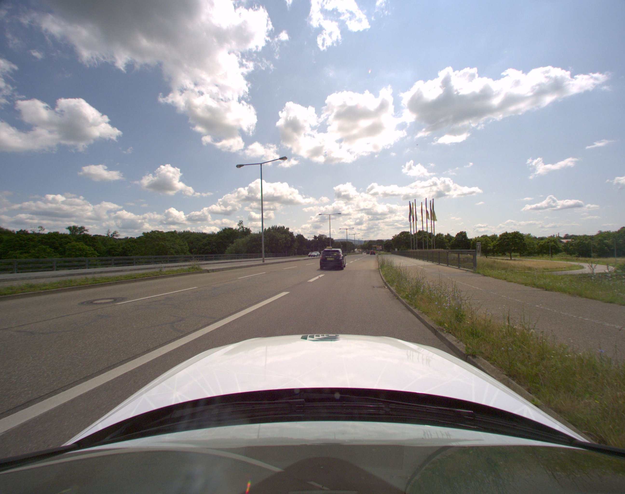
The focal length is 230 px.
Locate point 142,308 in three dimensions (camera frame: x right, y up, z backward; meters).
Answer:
(-4.39, -1.56, -5.89)

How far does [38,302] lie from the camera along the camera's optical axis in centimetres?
660

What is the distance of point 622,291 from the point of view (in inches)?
254

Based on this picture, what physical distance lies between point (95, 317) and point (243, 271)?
10.5 metres

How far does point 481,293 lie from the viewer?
6.88 metres

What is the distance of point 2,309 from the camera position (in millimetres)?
5904

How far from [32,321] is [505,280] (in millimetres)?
13490

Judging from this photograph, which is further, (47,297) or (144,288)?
(144,288)

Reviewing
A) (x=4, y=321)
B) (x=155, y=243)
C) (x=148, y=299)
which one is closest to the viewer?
(x=4, y=321)

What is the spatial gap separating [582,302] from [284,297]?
743 cm

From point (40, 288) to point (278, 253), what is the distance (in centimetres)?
5872

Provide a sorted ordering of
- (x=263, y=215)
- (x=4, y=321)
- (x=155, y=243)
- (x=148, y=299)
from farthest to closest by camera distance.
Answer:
(x=155, y=243), (x=263, y=215), (x=148, y=299), (x=4, y=321)

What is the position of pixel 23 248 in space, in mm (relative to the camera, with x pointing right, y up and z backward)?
(-100384, -991, -79954)

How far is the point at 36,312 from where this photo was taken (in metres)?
5.56

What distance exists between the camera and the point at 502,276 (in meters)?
9.21

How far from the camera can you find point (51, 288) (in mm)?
7850

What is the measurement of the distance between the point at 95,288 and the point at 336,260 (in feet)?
40.4

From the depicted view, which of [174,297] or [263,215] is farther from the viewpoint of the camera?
[263,215]

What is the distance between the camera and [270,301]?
705cm

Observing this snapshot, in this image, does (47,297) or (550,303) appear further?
(47,297)

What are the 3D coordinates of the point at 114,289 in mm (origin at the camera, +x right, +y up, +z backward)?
(-7657, -1636, -8836)

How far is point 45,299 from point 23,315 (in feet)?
6.74

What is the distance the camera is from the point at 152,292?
8230mm
